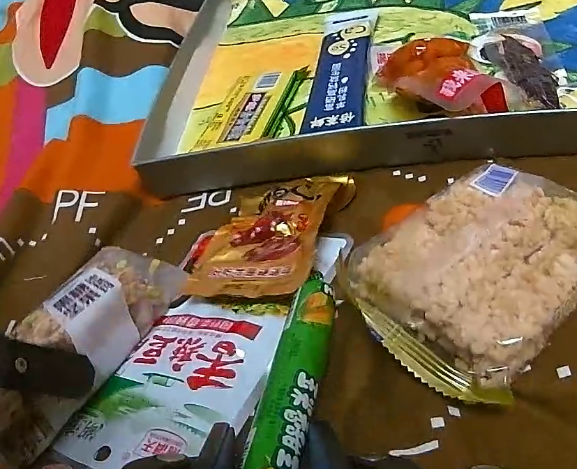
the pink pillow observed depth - Pink pillow not found
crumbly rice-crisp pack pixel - [482, 269]
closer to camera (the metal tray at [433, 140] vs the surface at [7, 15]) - The metal tray at [433, 140]
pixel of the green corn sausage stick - [283, 423]
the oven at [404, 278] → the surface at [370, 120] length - Not in frame
